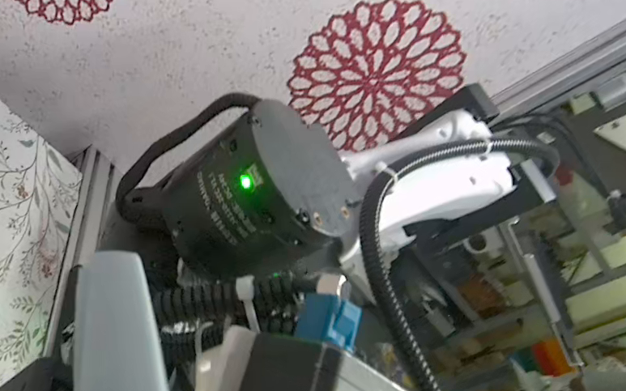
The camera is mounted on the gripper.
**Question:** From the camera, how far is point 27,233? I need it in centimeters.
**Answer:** 52.3 centimetres

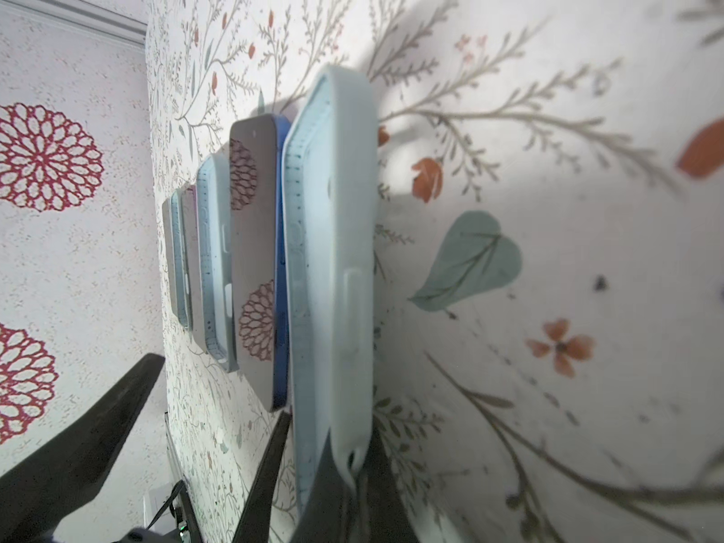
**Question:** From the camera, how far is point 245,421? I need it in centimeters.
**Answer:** 22.7 centimetres

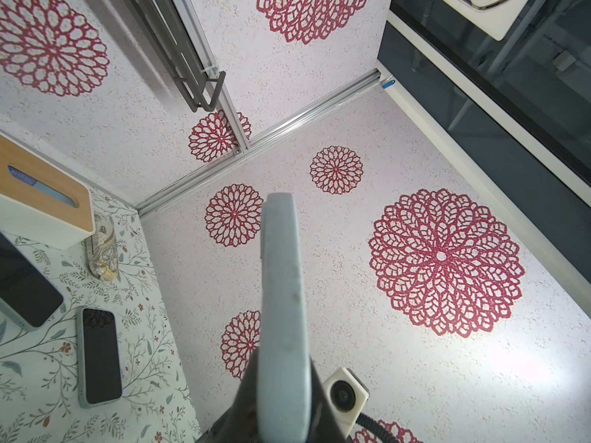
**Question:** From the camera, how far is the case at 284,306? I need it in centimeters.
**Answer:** 6.1 centimetres

